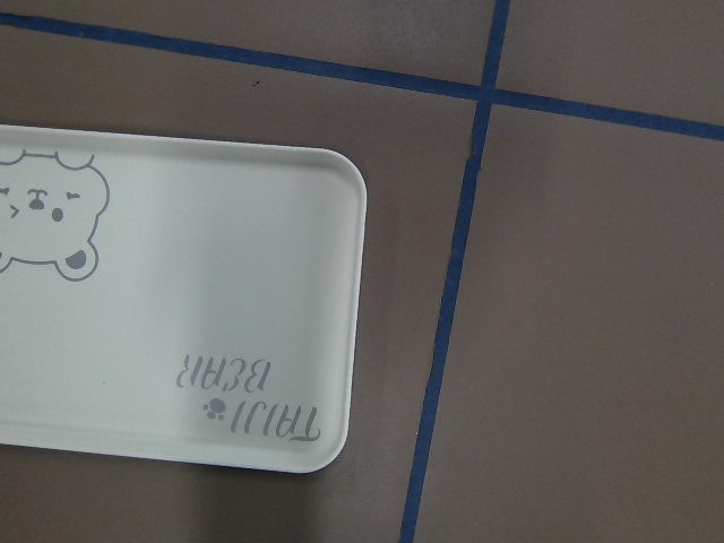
1. What's the depth to the surface at [656, 348]?
Estimated at 36.4 cm.
2. How far is it from the surface at [34, 310] over to the surface at [656, 348]?
Roughly 43.9 cm.
3. Work out how far the surface at [292, 146] is from the camera's viewpoint.
The camera is 36.3 cm from the surface at [292, 146].
4. Camera-to-surface at [125, 327] range?
About 37.1 cm.
5. the surface at [572, 517] further than 67 cm from cam
no
6. Given 50 cm, is the surface at [34, 310] nearer the camera than that?
yes
7. Find the distance between the surface at [210, 118] and the camera.
Roughly 36.6 cm.
